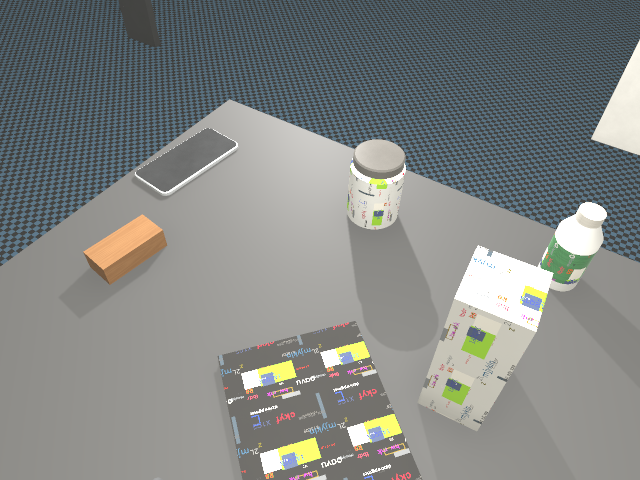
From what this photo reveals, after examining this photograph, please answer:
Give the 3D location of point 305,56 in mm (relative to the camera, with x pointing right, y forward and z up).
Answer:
(-70, 2532, 884)

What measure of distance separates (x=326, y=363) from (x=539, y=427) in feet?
0.766

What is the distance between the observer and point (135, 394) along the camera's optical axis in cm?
56.7

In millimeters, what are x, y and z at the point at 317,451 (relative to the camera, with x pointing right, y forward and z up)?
(-2, 521, -210)

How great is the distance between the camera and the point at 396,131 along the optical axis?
7.016ft

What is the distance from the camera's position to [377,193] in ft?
2.239

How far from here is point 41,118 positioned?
214.9 cm

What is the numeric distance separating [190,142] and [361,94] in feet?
5.224

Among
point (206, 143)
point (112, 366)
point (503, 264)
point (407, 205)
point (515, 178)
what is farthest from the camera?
point (515, 178)

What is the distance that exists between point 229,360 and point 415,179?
1.338 ft

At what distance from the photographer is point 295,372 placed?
22.78 inches

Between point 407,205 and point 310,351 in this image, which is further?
point 407,205

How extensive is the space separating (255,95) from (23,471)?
1979 millimetres

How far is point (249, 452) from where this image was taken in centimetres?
51.9

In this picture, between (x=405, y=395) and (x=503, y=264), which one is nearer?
(x=503, y=264)

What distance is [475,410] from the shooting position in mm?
521

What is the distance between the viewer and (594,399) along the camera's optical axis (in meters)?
0.574
